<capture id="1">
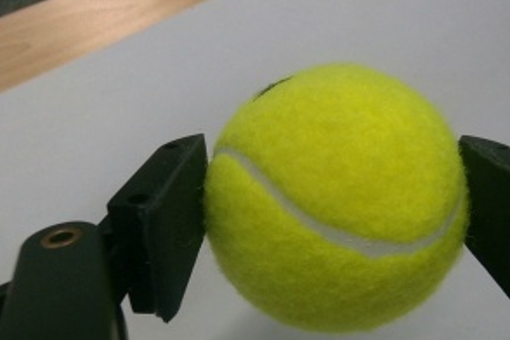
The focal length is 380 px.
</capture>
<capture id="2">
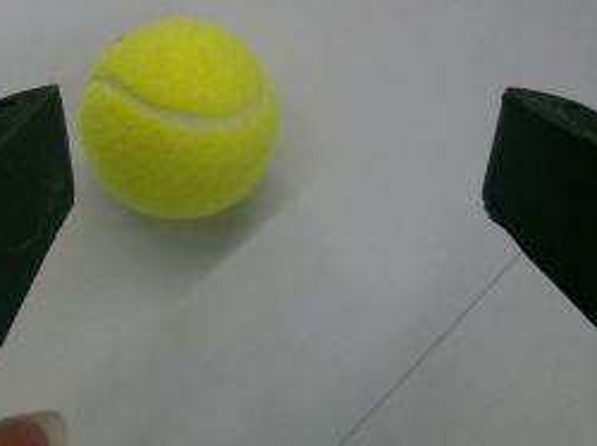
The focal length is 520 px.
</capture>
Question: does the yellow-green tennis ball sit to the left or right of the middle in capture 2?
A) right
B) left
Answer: B

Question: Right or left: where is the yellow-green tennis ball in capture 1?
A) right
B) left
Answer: A

